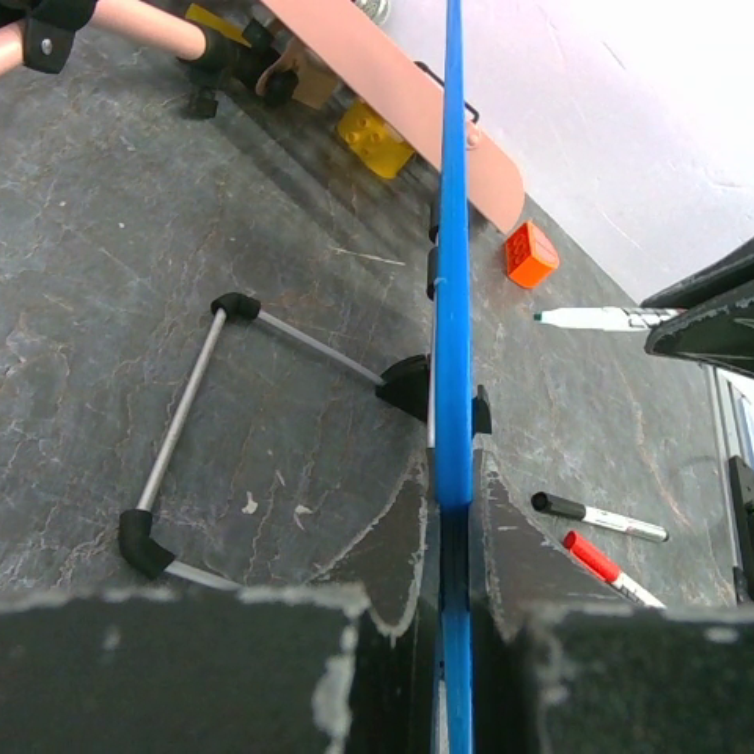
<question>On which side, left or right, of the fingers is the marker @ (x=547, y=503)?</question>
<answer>Right</answer>
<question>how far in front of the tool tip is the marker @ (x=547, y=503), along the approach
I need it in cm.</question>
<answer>About 13.1 cm</answer>
